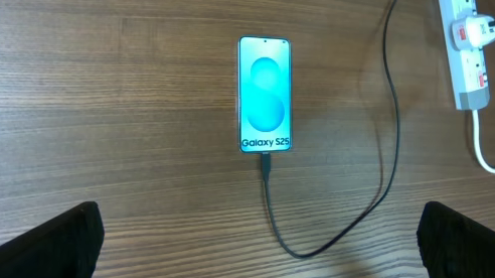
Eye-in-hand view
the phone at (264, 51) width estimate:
6.8 cm
